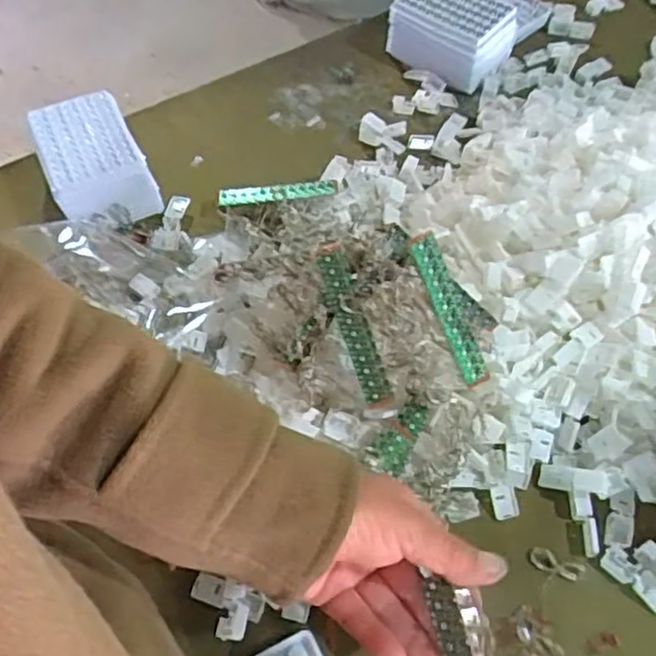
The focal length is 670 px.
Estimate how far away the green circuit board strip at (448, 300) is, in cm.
51.1
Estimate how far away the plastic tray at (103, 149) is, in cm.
69.3
